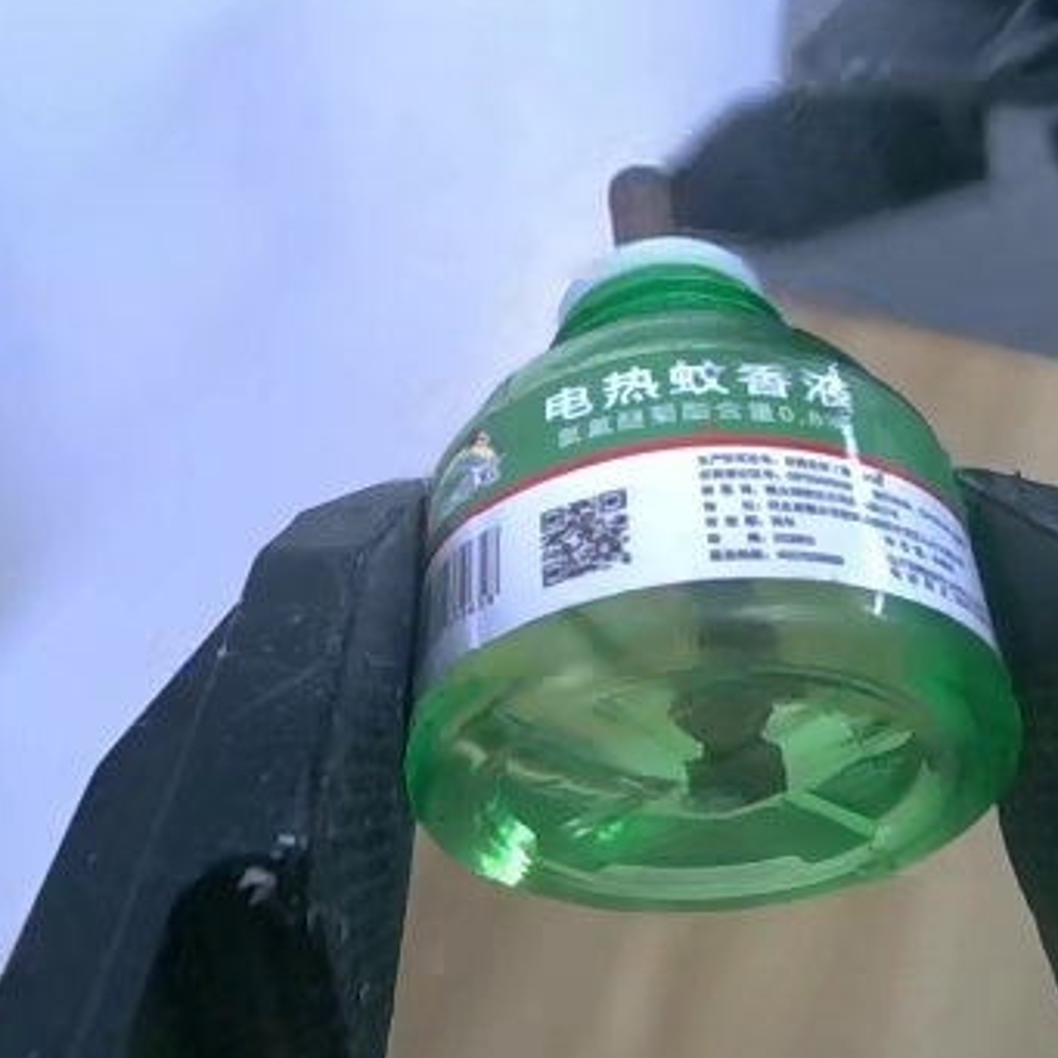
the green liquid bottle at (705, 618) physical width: 4 centimetres
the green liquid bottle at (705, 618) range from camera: 7 centimetres
